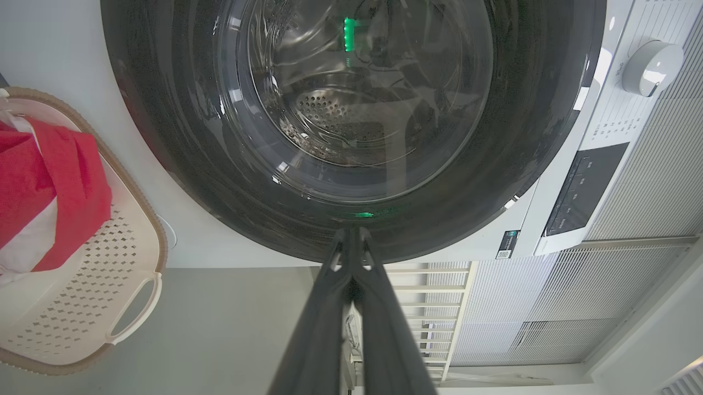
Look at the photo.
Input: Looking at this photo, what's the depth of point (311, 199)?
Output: roughly 37.7 cm
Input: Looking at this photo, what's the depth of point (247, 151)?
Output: roughly 34.8 cm
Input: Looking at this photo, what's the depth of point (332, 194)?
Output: roughly 38.0 cm
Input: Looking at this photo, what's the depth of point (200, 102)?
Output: roughly 30.0 cm
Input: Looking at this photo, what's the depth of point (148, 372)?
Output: roughly 53.0 cm
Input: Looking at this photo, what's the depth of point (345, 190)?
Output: roughly 38.2 cm
